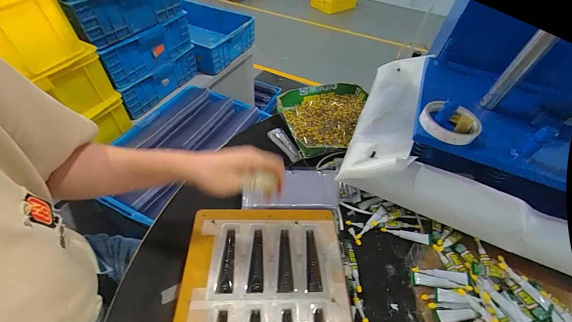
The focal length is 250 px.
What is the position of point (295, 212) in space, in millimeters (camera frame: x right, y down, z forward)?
(17, 86, 419)

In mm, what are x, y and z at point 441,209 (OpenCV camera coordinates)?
(274, 86, 439)

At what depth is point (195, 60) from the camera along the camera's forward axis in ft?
3.253

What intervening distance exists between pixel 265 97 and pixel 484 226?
1388 mm

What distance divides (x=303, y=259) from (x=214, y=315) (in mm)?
139

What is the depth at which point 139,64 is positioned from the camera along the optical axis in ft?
2.578

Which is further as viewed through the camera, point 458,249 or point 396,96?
point 396,96

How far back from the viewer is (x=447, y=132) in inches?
15.70

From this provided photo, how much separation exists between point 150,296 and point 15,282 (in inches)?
8.73

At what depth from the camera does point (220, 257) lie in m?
0.365

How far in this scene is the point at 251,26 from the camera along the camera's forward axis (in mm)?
1036

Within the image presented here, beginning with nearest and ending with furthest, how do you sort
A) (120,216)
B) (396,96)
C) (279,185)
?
1. (279,185)
2. (396,96)
3. (120,216)

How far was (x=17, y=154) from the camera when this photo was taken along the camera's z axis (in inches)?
7.95

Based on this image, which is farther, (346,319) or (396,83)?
(396,83)

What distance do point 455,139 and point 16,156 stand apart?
53.1cm

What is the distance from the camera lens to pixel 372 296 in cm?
38.3

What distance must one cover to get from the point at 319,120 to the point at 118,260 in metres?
0.494

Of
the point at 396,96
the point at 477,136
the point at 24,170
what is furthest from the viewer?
the point at 396,96

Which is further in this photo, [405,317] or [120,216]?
[120,216]

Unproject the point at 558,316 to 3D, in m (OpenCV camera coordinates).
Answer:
(0.410, 0.234, 0.375)

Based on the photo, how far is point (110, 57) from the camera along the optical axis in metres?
0.717

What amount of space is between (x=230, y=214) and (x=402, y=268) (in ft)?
0.985

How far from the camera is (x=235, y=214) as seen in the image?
1.327 ft
